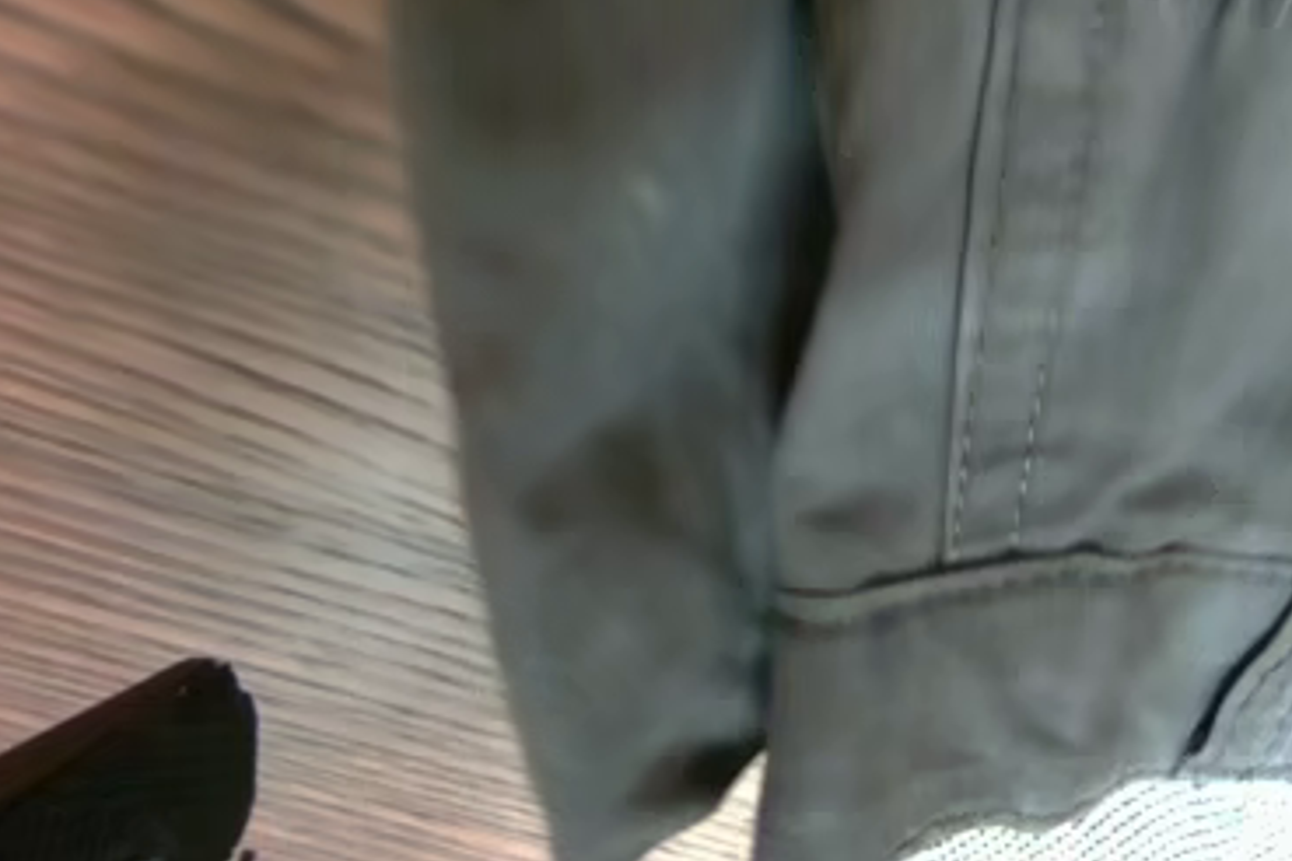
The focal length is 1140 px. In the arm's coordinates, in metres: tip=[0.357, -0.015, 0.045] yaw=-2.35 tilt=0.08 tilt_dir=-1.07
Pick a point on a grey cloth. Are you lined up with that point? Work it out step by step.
Grey cloth: pixel (1164, 113)
Where the gripper would land: (784, 454)
Error right in the picture ≈ 0.041 m
Error up in the picture ≈ 0.042 m
Picture right, in the arm's axes = (cos(yaw), sin(yaw)) = (cos(-2.35), sin(-2.35)) = (-0.703, -0.711)
Picture up, in the arm's axes = (-sin(yaw), cos(yaw)) = (0.711, -0.703)
Move = error right × picture right + error up × picture up = 0.041 × (-0.703, -0.711) + 0.042 × (0.711, -0.703) = (0.001, -0.059) m
Goal = tip + move = (0.357, -0.015) + (0.001, -0.059) = (0.358, -0.074) m
Length of the move = √(0.001² + (-0.059)²) = 0.059 m
Lined up (within 0.02 m)? 0.059 ≥ 0.02, so no
